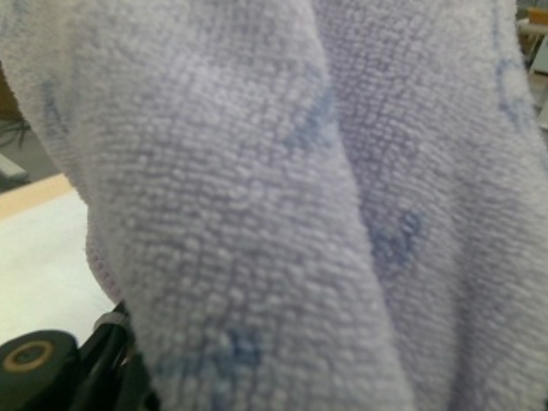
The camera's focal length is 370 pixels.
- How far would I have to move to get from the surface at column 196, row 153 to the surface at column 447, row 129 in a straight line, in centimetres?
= 4.1
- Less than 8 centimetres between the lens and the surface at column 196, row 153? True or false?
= true
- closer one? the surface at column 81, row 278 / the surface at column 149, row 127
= surface at column 149, row 127
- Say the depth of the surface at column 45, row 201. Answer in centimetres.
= 35.3
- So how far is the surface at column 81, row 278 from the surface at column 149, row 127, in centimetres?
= 25.4
